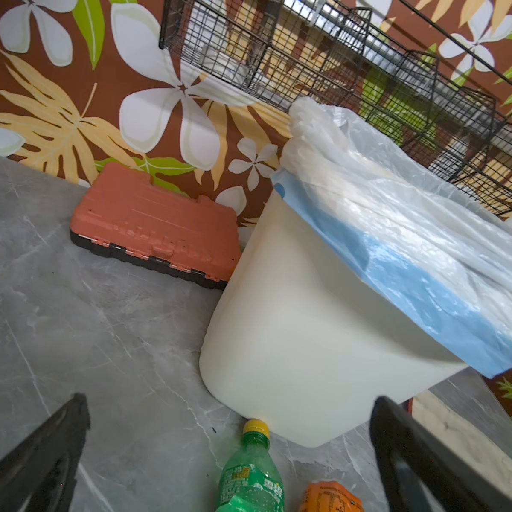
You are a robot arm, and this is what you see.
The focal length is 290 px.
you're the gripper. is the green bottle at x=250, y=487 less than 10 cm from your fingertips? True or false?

False

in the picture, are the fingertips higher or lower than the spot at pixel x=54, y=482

Higher

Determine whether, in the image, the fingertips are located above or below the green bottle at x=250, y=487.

Above

